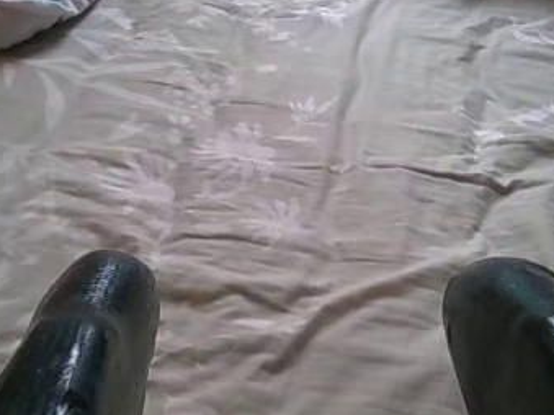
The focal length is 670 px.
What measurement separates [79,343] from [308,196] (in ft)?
1.734

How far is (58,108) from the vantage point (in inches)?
26.29

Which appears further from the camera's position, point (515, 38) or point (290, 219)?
point (515, 38)

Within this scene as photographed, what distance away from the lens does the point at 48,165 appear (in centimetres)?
59.8

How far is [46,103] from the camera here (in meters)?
0.673

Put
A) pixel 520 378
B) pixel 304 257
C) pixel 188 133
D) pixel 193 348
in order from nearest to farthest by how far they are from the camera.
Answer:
pixel 520 378 < pixel 193 348 < pixel 304 257 < pixel 188 133

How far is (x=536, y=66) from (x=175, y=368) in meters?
0.590

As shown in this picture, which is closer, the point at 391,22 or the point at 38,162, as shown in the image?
the point at 38,162

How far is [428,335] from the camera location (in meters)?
0.482

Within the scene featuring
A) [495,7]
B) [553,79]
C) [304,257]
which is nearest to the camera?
[304,257]

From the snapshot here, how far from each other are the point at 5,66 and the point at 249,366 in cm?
46.5

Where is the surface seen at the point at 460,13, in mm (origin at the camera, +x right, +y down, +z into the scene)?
(238, -254, 890)

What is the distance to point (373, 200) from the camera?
600mm

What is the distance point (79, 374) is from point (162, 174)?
0.548 m

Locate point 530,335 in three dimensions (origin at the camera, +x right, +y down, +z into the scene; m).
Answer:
(0.029, 0.015, 0.076)

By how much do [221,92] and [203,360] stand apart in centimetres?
35.3

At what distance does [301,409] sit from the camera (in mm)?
427

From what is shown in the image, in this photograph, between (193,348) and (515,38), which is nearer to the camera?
(193,348)

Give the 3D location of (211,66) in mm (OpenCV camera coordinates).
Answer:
(-76, -160, 757)

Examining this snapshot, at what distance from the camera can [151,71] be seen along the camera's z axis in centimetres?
73.8

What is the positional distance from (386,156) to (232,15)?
1.058 ft

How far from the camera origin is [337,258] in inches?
21.16

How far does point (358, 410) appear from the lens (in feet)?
1.409
